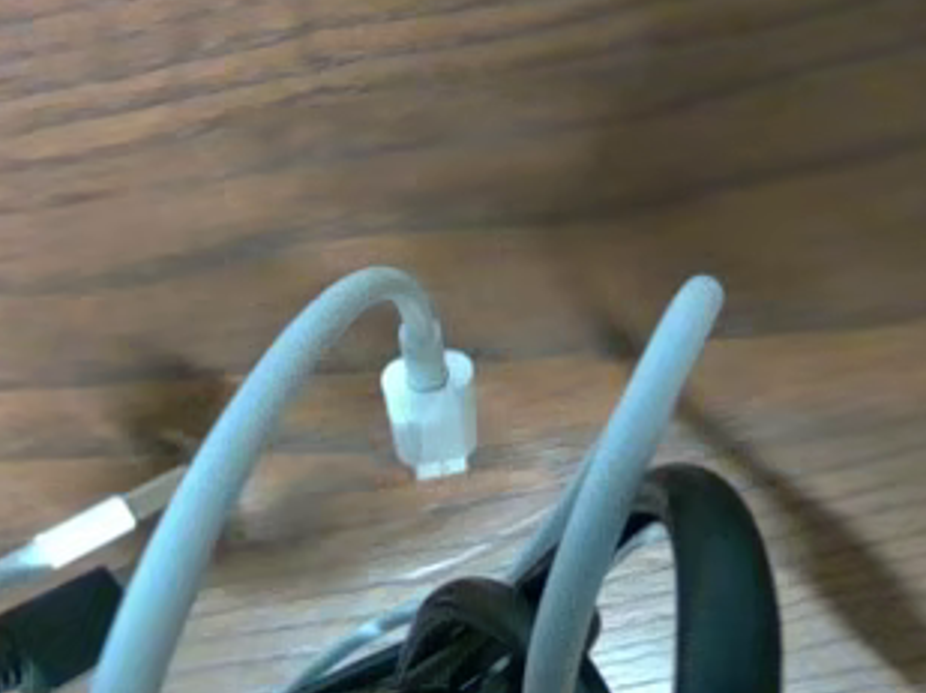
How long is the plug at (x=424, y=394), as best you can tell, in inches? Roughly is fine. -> Roughly 1 in.
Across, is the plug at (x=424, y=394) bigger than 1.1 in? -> No.
